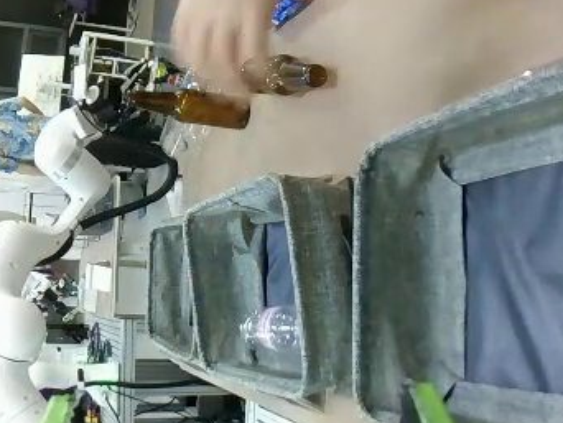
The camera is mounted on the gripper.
Of the two, the point at x=7, y=65 and the point at x=453, y=361, the farther is the point at x=7, y=65.
The nearer to the camera, of the point at x=367, y=254 and the point at x=519, y=417, is the point at x=519, y=417.
In this photo, of the point at x=483, y=415 and the point at x=331, y=22, the more distant one is the point at x=331, y=22.
